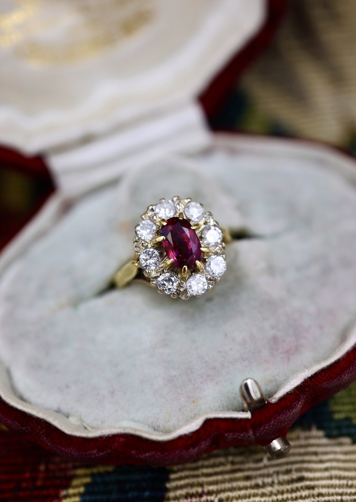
### What's the z-distance of the metal clasp located at (256, 403) from the camera? Tell me briefly.
The metal clasp located at (256, 403) sits about 6.4 centimetres away.

### distance camera the gold ring located at (177, 249)
Tell me briefly.
7.6 centimetres.

